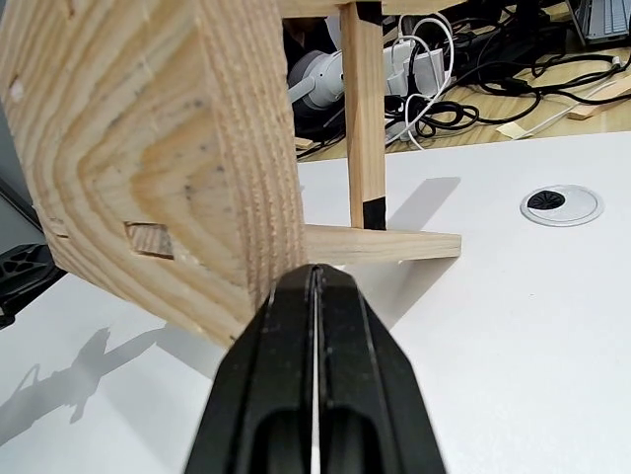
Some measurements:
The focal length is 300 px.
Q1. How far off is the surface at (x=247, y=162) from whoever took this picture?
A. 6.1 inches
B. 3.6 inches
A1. B

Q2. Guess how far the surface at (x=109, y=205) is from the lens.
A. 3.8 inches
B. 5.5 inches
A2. B

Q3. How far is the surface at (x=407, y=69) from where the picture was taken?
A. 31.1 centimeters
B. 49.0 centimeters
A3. B

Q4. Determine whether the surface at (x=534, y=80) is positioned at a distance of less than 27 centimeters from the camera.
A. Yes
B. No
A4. B

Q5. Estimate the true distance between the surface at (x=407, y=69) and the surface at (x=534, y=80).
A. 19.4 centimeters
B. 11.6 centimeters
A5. A

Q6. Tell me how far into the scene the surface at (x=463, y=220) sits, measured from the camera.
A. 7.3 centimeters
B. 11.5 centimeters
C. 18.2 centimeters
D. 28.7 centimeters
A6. D

